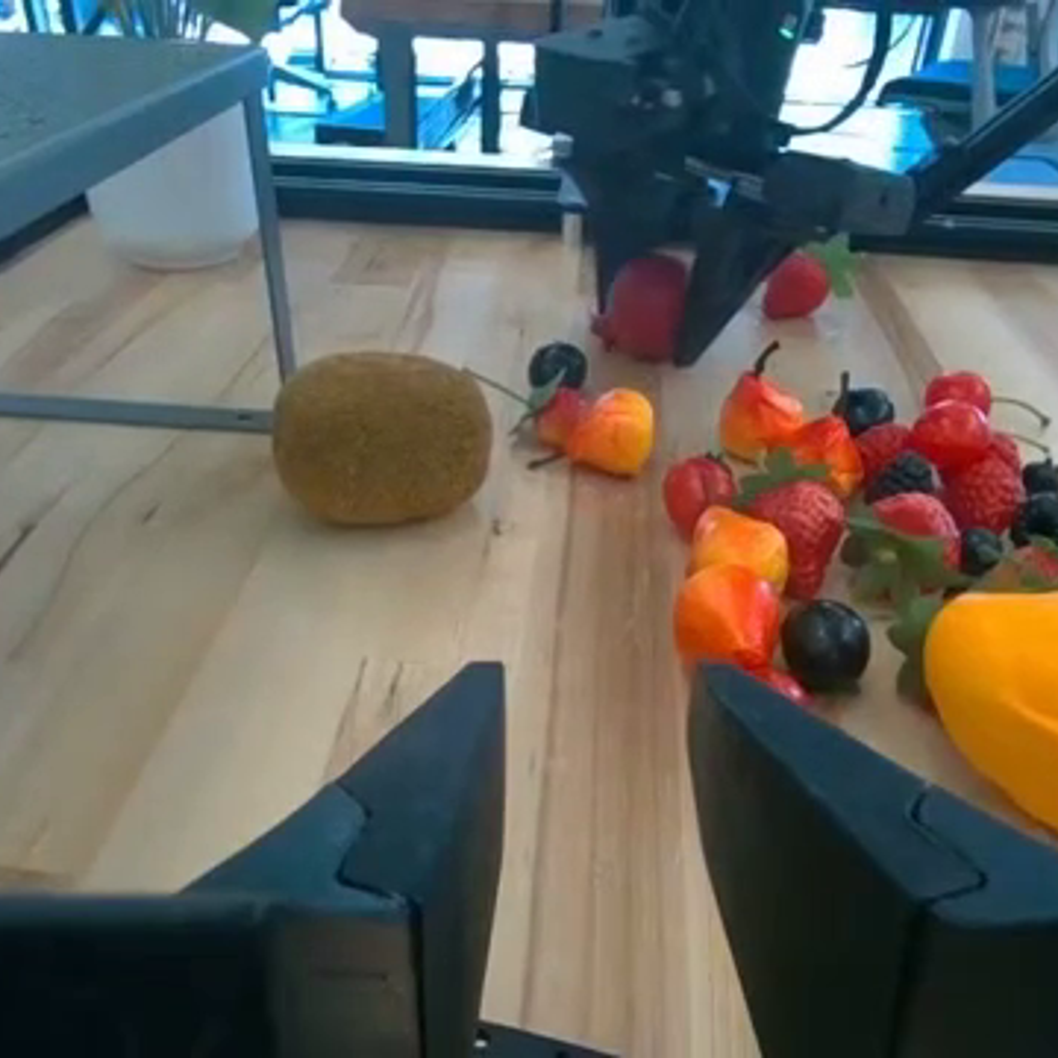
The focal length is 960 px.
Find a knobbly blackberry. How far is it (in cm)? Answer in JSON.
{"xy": [1053, 518], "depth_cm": 31.0}
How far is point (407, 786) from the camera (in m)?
0.073
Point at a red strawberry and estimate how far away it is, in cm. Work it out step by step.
Position in the image: (797, 292)
Edges: (769, 316), (821, 264)
Size in the image = sqrt((821 - 769)^2 + (316 - 264)^2) = 74 px
Actual size ≈ 3.5 cm
Depth = focal length * actual size / size in the image = 960 * 3.5 / 74 = 45.4 cm
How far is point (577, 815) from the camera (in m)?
0.224
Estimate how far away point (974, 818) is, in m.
0.069
